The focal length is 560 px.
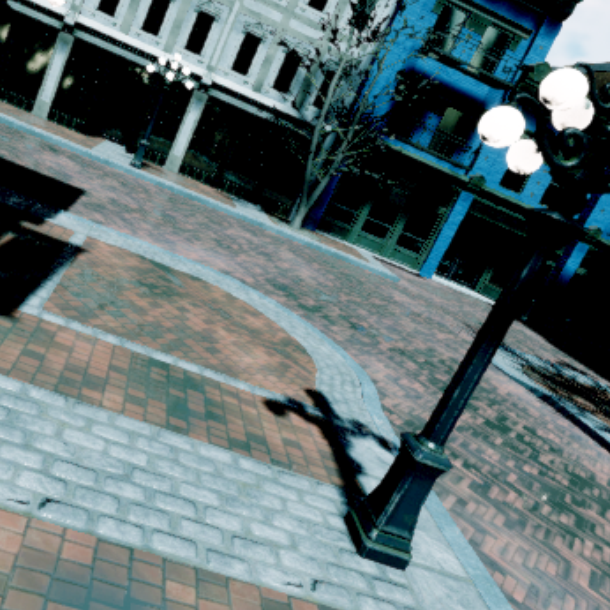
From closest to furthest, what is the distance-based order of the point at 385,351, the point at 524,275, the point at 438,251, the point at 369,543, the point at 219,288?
the point at 524,275 → the point at 369,543 → the point at 219,288 → the point at 385,351 → the point at 438,251

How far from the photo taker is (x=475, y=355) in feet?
13.3

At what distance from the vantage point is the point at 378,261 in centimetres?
2085

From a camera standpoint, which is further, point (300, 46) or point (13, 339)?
point (300, 46)

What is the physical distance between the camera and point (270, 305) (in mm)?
9482

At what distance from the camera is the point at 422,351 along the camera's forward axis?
37.9ft

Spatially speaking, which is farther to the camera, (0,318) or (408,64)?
(408,64)

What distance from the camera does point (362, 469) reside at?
5.46 metres

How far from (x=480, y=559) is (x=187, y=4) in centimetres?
1837

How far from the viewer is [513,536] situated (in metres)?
6.08

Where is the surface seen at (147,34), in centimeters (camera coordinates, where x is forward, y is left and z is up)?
(1796, 542, 935)

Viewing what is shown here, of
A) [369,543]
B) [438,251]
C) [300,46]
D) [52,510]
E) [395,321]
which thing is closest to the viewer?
[52,510]

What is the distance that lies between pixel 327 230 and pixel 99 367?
1721 centimetres

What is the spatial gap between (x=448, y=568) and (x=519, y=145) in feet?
10.4

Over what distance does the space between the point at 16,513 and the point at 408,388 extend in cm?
663

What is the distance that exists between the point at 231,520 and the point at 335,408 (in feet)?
9.06

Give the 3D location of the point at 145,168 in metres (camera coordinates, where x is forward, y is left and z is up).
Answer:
(17.62, 5.27, 4.52)

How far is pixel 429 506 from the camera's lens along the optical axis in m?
5.41

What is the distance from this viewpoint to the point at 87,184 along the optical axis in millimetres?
12041

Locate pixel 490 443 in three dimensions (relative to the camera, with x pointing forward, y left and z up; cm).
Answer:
(836, -239, -179)

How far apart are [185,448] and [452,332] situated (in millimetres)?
11527

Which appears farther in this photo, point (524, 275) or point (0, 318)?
point (0, 318)

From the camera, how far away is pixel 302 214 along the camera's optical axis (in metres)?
19.2
